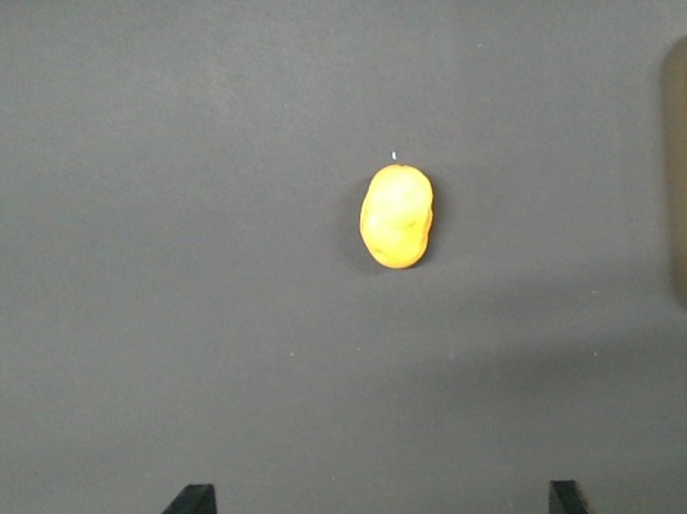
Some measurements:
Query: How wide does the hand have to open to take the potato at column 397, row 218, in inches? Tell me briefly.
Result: Edge to edge, the potato at column 397, row 218 spans 2.5in.
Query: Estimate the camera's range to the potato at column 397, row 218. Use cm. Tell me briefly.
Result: From where the picture was taken, the potato at column 397, row 218 is about 48.4cm away.
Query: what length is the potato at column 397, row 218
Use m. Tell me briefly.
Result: The length of the potato at column 397, row 218 is about 0.089m.
